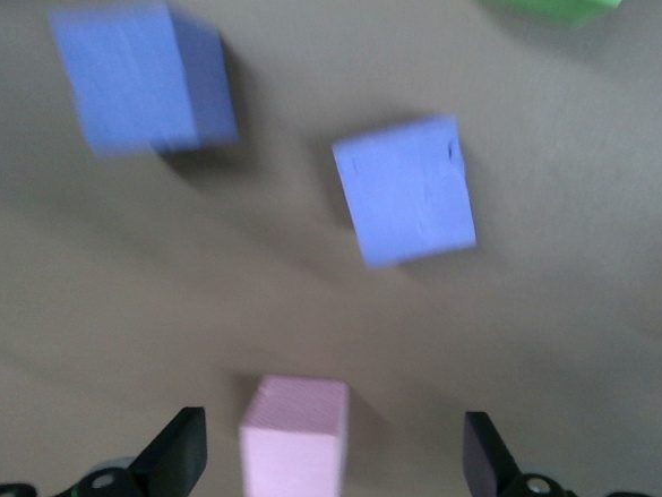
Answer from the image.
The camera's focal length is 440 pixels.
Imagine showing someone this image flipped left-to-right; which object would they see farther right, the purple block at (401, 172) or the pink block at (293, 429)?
The pink block
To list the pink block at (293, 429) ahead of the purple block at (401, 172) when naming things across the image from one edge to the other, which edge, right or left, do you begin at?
Left
